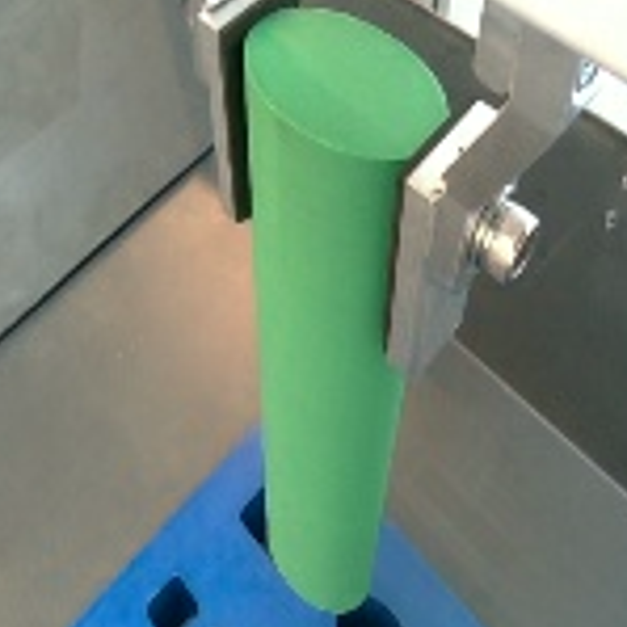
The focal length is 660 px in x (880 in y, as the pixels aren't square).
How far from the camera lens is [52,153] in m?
0.529

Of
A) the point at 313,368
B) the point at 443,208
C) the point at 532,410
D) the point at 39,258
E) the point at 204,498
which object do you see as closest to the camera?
the point at 443,208

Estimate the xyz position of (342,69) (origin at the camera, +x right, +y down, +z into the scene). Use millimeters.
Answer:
(5, -34, 126)

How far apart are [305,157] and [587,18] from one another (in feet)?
0.171

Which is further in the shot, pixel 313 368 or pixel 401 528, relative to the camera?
pixel 401 528

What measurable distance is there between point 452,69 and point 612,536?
0.786 ft

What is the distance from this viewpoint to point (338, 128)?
0.116m

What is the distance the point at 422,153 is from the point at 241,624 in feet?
0.891

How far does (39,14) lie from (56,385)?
0.224 m

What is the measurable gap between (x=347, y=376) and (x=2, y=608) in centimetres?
35.0

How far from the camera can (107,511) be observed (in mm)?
429

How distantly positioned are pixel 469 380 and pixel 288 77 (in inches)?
14.58

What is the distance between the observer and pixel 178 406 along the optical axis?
18.40 inches

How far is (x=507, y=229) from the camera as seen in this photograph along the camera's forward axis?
0.109 metres

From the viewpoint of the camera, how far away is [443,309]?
129 millimetres

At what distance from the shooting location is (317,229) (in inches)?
4.88

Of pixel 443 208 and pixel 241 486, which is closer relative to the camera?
pixel 443 208

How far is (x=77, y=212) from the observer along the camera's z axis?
1.753 feet

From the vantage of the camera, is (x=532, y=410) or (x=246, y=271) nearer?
(x=532, y=410)

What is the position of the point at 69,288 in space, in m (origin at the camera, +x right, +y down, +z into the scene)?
(-0.196, -0.015, 0.525)

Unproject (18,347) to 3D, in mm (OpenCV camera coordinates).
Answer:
(-227, 19, 499)

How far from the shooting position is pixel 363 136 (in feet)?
0.379

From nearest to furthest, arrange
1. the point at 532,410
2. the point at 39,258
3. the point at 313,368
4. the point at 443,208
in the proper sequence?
the point at 443,208 < the point at 313,368 < the point at 532,410 < the point at 39,258
